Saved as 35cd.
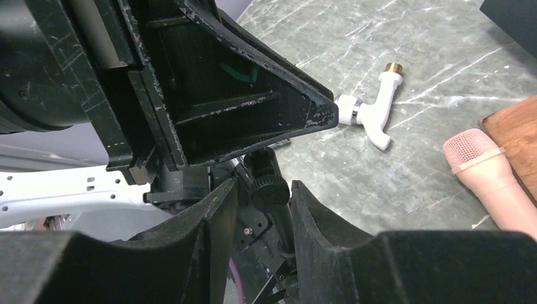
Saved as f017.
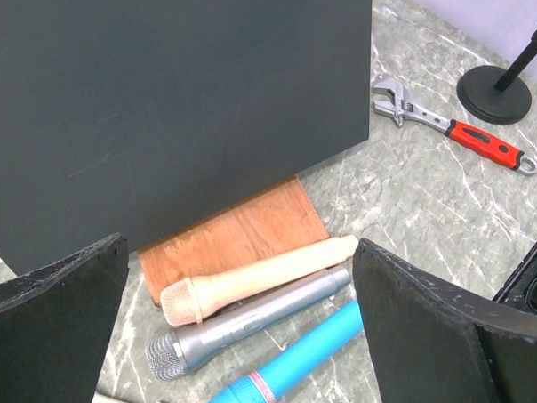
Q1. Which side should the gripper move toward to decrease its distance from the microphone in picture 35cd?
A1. right

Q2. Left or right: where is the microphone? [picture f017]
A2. left

